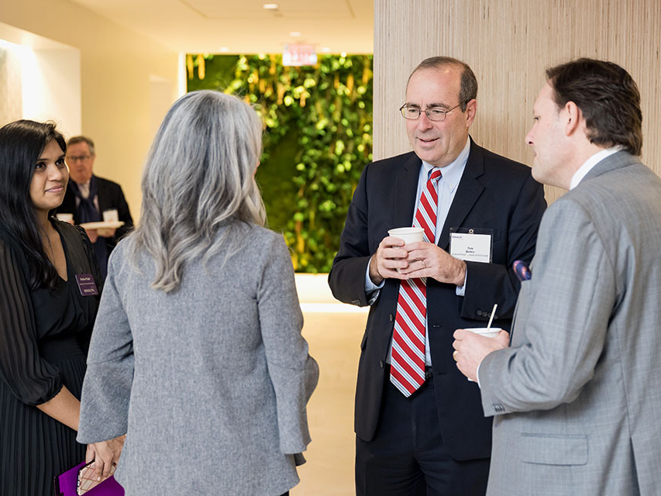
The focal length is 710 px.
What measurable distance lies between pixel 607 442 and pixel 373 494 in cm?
94

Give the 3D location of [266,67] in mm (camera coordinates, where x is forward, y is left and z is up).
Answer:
(10673, 964, 2712)

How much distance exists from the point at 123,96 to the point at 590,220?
7319 mm

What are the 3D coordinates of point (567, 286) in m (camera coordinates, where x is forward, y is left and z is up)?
(1.30, -0.44, -0.07)

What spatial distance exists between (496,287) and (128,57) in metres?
7.00

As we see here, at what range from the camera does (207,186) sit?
1.47 m

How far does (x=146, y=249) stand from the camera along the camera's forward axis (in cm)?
152

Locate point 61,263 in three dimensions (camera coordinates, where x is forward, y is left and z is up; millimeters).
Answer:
(2289, 860, -48)

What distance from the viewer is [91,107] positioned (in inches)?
273

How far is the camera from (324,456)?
426 cm

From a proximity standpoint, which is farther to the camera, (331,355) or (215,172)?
(331,355)

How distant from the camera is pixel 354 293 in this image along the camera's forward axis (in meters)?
2.12

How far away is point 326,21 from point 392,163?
5.58m

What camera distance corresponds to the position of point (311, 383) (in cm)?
156

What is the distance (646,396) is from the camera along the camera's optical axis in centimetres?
137

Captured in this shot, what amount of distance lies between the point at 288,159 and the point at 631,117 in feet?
30.6

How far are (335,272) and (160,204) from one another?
83 cm

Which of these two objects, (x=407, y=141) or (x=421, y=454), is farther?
(x=407, y=141)

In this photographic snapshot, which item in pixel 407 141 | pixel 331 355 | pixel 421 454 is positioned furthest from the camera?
pixel 331 355

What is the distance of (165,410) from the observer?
149 cm

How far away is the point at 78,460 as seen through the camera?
2.21 metres

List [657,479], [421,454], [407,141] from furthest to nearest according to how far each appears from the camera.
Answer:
[407,141]
[421,454]
[657,479]

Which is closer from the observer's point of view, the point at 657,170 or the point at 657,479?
the point at 657,479
